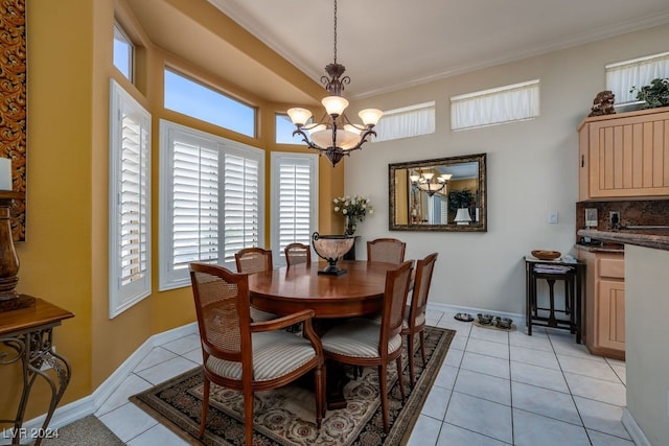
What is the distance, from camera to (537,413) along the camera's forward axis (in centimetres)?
183

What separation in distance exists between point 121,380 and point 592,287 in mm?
4159

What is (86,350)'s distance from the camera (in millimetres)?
1848

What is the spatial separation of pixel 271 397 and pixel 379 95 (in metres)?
4.23

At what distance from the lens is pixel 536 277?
3.05 metres

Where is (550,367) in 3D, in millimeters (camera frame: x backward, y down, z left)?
(-2422, 1231, -1842)

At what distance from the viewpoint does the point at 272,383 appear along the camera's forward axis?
1473 mm

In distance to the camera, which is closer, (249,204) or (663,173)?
(663,173)

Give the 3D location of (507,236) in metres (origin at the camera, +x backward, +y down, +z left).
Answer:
(-3.54, 0.17, -2.16)

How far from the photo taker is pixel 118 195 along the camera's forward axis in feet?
7.06

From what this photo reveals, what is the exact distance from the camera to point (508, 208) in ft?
11.6

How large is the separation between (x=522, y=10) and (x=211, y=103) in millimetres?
3486

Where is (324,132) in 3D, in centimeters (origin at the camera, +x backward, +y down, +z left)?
(-252, -81, 9)

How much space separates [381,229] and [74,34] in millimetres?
3785

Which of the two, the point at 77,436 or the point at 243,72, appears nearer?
the point at 77,436

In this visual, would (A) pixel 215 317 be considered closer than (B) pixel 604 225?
Yes

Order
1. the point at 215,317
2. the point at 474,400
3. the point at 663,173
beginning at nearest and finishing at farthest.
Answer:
the point at 215,317 < the point at 474,400 < the point at 663,173

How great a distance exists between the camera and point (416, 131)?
4.20 metres

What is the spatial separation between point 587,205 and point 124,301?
459 cm

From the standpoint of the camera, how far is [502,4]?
272 centimetres

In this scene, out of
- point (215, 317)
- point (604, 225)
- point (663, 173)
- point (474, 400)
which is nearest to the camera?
point (215, 317)

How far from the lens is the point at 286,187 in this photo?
4137 millimetres

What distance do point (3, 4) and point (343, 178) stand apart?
12.4ft
